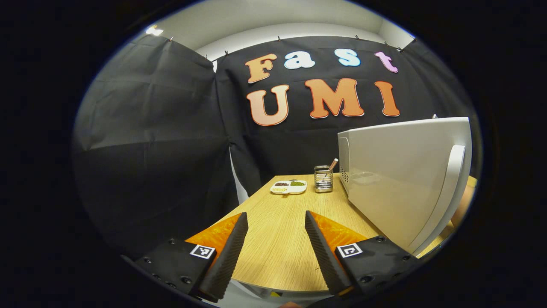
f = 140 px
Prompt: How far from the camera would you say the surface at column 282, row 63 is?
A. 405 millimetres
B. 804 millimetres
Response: B. 804 millimetres

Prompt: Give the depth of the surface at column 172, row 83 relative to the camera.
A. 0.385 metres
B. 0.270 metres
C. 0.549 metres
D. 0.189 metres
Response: C. 0.549 metres

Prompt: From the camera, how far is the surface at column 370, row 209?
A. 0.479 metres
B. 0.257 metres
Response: B. 0.257 metres

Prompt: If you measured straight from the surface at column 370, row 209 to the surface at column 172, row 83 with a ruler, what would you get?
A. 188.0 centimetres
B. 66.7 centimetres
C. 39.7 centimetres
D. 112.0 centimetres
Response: D. 112.0 centimetres

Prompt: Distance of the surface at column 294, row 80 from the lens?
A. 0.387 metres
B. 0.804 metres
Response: B. 0.804 metres

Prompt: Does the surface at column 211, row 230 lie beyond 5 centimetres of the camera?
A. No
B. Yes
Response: B. Yes

